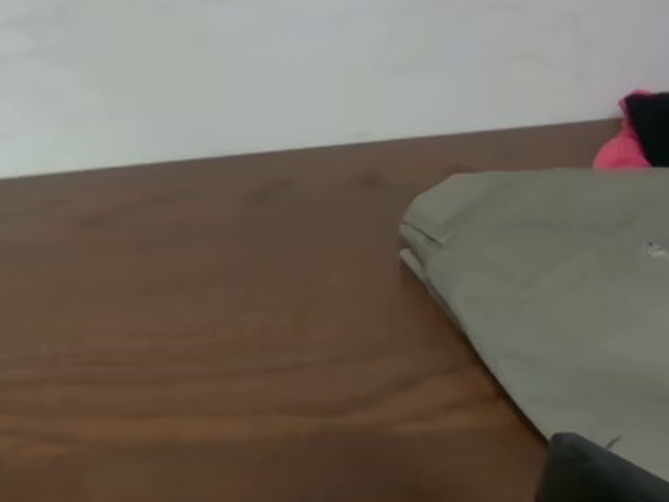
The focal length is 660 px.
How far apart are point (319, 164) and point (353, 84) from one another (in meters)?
0.072

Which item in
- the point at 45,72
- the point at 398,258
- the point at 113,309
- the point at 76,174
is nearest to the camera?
the point at 113,309

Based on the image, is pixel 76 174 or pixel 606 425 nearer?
pixel 606 425

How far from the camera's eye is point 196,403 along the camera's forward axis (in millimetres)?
338

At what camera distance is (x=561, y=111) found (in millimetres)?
626

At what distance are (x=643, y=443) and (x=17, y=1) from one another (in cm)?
50.9

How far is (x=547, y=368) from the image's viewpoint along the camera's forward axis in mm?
333

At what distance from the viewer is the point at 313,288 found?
423 mm

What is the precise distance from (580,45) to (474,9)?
0.328 ft

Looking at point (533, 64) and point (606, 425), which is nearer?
point (606, 425)

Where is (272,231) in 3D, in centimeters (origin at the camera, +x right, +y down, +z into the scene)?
(-4.6, -1.4, 48.3)

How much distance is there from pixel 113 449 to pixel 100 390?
4.5cm

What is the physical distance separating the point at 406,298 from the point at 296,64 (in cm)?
24.3

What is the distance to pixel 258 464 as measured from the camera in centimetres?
30.5

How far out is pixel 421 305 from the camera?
0.408m

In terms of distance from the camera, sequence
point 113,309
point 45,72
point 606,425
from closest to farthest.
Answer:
point 606,425 < point 113,309 < point 45,72

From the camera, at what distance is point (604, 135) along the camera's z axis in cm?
60.7

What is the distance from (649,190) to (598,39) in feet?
0.814

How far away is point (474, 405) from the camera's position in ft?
1.115

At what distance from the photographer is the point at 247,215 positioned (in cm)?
50.5

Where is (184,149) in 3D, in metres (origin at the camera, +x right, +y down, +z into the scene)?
(-0.134, -0.090, 0.580)

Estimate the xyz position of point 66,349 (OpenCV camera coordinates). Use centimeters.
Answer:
(-15.9, 5.9, 37.3)

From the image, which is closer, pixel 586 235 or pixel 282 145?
pixel 586 235
